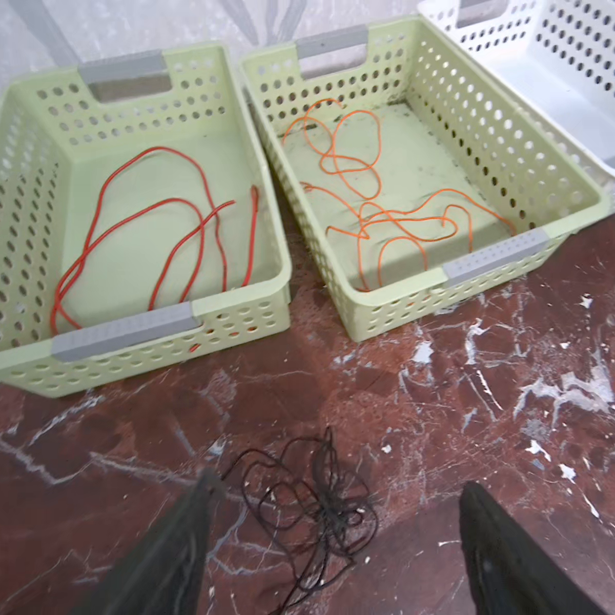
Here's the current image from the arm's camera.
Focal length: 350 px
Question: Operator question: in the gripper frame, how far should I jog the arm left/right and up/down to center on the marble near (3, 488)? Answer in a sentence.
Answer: Aligning the claw with the marble near (3, 488) in gripper coordinates takes 9.0 inches to the left and 5.0 inches down.

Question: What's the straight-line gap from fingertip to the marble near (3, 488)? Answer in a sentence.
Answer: Distance from the claw tips to the marble near (3, 488) is estimated at 11.1 inches.

